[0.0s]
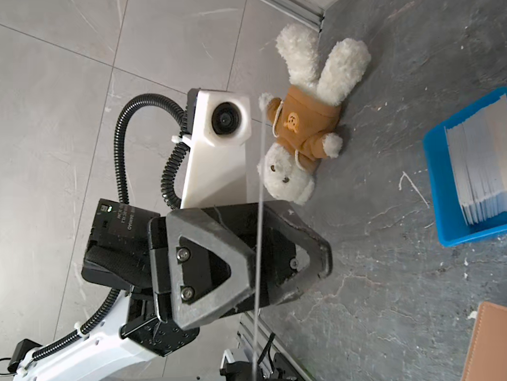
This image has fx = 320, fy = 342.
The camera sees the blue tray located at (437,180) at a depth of 35.8 centimeters.
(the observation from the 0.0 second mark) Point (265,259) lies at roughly 21.2 centimeters from the camera.
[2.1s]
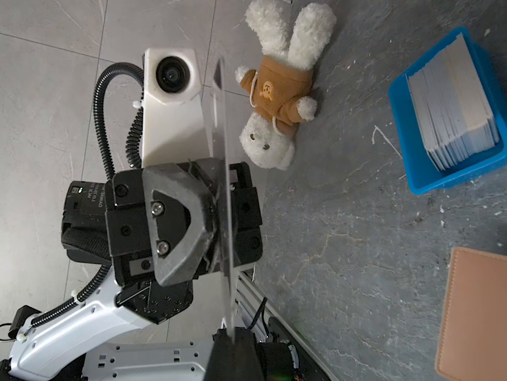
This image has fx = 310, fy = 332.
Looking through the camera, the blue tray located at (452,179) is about 29.3 centimeters away.
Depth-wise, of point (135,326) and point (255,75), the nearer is point (135,326).
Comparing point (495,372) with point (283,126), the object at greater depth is point (283,126).
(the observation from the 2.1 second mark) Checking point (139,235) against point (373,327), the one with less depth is point (139,235).
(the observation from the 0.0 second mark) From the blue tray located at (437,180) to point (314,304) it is 31.0 centimeters.
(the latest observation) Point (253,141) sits 64.3 centimeters from the camera.
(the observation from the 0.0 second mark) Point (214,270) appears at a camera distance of 20.4 centimeters.
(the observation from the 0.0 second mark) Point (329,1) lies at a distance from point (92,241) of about 78.2 centimeters.
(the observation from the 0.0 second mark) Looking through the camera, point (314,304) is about 57.1 centimeters away.
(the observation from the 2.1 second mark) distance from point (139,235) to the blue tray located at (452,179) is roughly 27.4 centimeters
